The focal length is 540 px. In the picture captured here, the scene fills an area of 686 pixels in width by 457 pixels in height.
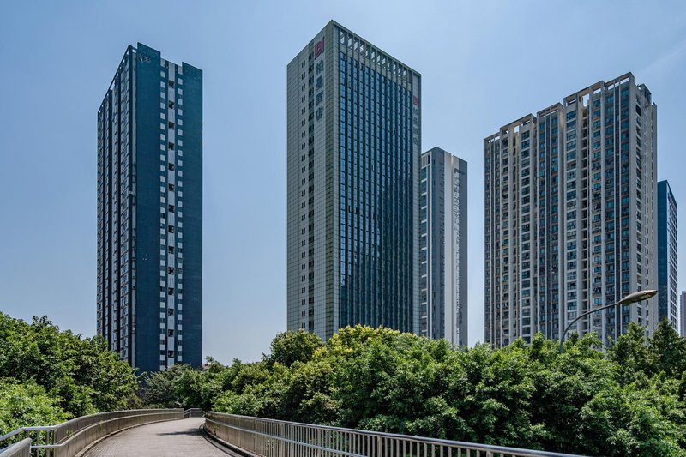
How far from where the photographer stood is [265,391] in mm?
30453

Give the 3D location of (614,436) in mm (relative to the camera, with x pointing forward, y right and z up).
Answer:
(16688, 8362, -6420)

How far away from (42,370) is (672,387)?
28.6m

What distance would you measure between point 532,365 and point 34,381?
66.0ft

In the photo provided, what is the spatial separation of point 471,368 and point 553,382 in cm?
276

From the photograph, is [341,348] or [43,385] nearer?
[43,385]

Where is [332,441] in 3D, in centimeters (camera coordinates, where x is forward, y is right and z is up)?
(1076, -21, -422)

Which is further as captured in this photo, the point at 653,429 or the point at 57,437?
the point at 653,429

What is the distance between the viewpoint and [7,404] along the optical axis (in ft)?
49.3

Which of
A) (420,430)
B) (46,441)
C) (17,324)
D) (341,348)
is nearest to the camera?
(46,441)

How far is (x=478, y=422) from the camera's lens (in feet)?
55.2

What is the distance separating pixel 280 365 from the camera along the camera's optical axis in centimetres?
3594

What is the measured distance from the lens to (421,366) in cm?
1856

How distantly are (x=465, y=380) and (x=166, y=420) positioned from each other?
36.8 metres

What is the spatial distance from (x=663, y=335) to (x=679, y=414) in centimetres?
1333

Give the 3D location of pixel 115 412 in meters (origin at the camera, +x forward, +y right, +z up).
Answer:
(27.11, -11.40, -9.23)

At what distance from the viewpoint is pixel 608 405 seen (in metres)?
17.2

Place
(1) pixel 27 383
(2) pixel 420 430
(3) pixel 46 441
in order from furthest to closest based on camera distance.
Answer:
(1) pixel 27 383, (2) pixel 420 430, (3) pixel 46 441

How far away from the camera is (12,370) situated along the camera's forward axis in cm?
2381

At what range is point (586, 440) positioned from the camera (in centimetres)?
1709

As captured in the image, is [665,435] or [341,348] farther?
[341,348]

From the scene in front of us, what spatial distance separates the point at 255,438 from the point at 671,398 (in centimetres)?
1623

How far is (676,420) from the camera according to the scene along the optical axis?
21797 mm
